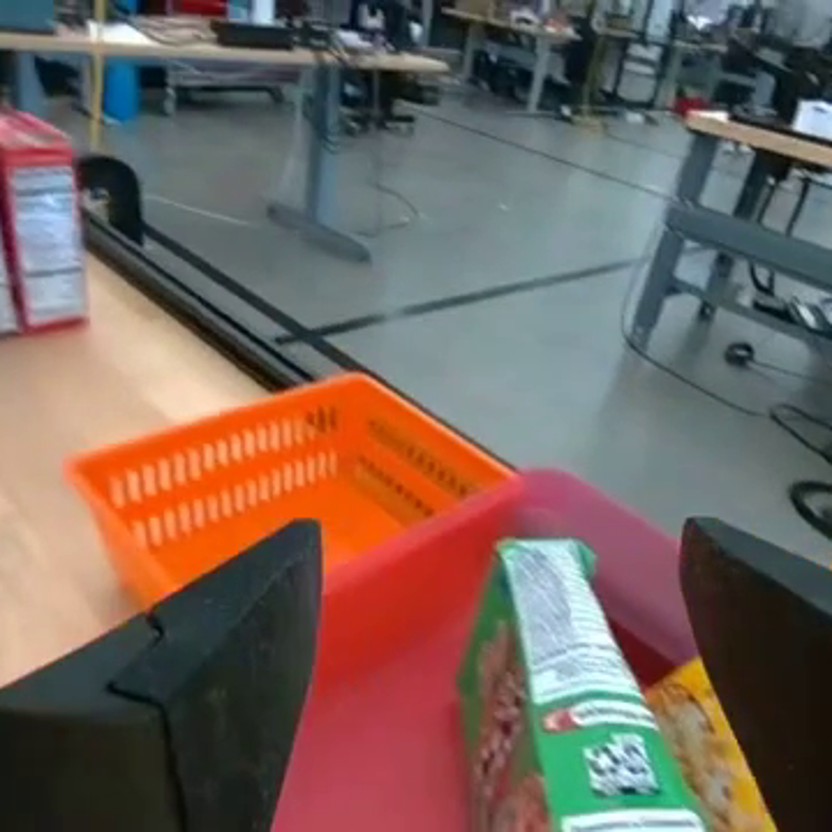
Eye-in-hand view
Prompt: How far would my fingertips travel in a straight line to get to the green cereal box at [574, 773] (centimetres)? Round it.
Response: 10 centimeters

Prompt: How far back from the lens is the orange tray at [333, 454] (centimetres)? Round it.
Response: 38 centimeters

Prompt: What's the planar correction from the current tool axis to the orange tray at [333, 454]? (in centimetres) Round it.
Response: 6 centimeters left and 9 centimeters down

